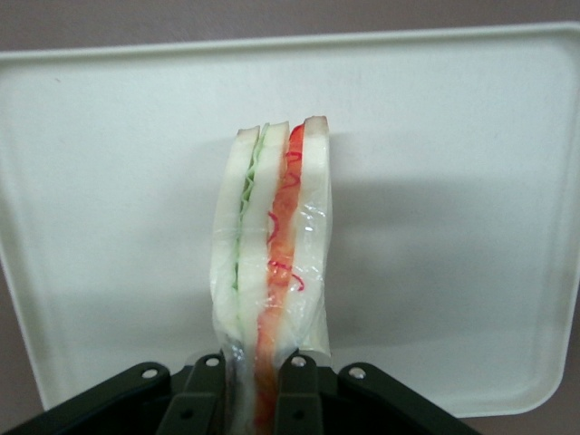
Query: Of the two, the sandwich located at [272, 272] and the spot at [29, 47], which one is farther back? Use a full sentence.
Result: Seen from the camera, of the sandwich located at [272, 272] and the spot at [29, 47] the further one is the spot at [29, 47].
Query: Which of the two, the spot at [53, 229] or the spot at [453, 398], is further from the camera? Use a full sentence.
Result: Comparing the spot at [453, 398] and the spot at [53, 229], the more distant object is the spot at [453, 398].
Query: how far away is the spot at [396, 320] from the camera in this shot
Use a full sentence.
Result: By my estimate, the spot at [396, 320] is 0.249 m from the camera.
